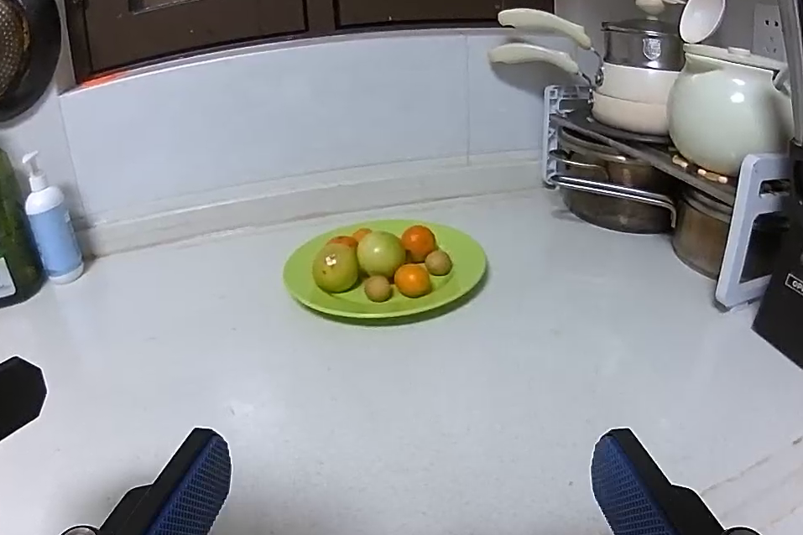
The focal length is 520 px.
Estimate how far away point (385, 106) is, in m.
0.70
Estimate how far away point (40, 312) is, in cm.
53.8
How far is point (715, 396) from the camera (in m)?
0.37
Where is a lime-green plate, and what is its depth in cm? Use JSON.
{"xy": [471, 264], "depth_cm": 55.4}
